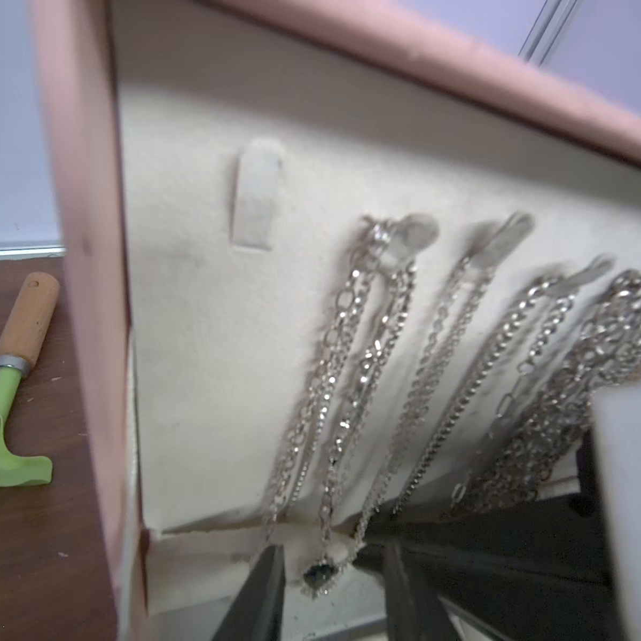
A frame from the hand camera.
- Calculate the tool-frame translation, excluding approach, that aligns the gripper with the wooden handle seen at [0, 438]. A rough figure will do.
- 20cm to the left / 6cm down.
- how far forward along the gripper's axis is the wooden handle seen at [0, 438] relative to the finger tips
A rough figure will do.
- 11cm.
